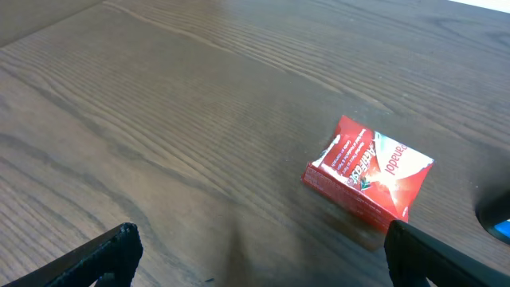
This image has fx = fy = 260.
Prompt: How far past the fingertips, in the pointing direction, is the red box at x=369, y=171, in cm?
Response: It's 10.3 centimeters.

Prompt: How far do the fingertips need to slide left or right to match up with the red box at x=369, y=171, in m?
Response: It comes to 0.089 meters right.

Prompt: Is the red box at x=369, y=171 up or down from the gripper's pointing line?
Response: Move the gripper down.

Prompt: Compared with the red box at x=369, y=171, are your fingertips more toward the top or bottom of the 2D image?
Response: The fingertips are closer to the bottom edge than the red box at x=369, y=171.

